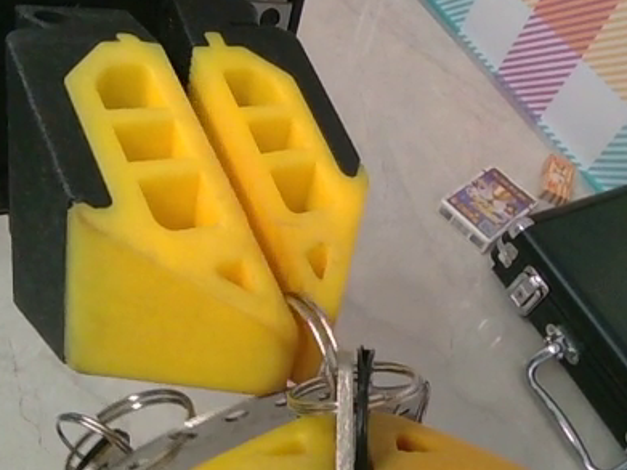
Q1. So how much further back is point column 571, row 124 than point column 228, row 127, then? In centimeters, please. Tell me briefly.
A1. Roughly 58.4 cm farther from the camera.

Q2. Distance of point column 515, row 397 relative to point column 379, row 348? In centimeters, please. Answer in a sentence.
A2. They're about 11.1 cm apart.

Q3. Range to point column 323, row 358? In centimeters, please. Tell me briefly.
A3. Close to 10.1 cm.

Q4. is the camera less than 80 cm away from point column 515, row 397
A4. Yes

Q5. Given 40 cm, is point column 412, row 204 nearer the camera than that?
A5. No

